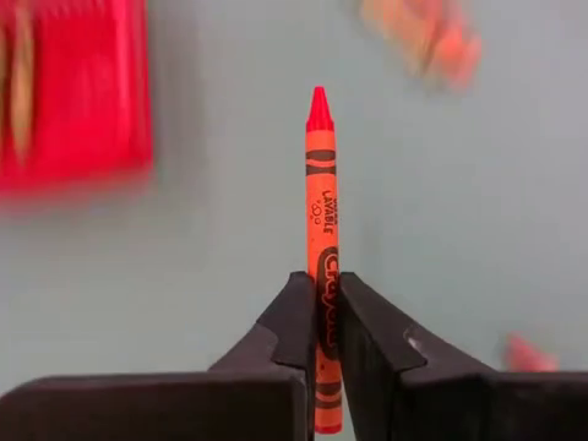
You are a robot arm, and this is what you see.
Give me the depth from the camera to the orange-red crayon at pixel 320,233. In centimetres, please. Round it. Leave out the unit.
10

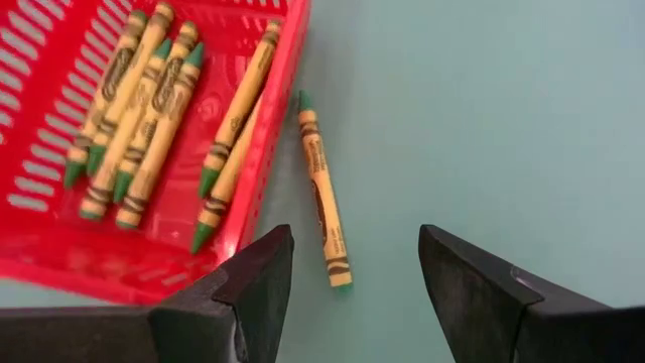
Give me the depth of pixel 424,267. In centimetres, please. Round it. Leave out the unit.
10

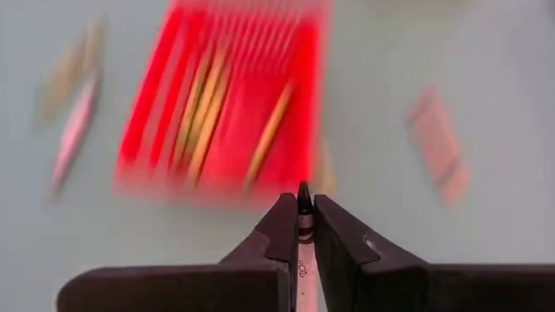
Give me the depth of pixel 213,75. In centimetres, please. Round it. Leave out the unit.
26

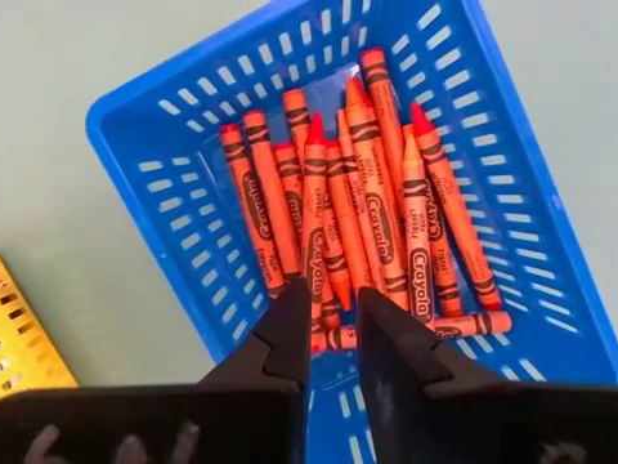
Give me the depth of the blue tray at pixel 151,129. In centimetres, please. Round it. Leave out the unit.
14

